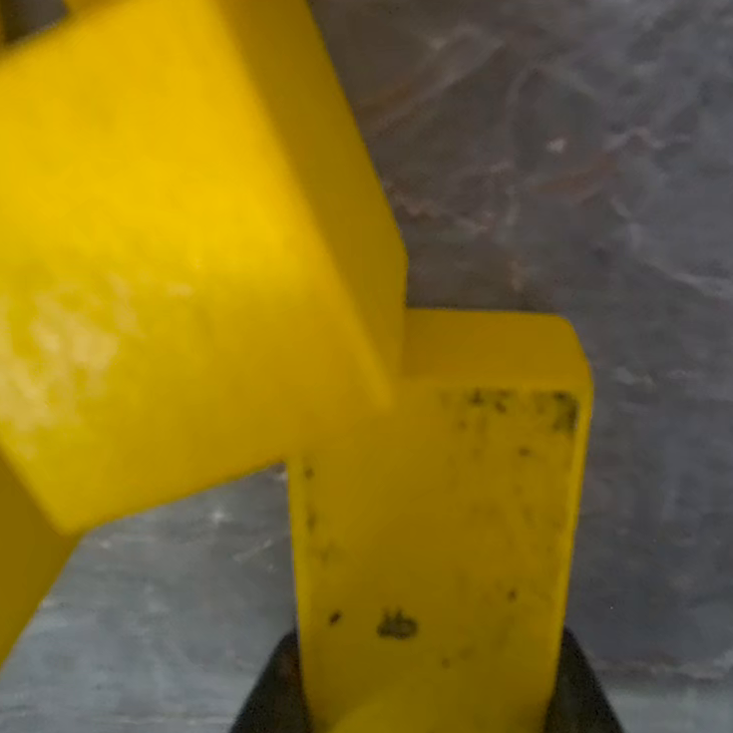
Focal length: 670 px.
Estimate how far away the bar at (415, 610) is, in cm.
7.6
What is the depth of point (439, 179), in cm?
7.1
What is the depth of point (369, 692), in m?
0.082
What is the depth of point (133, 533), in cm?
8.9
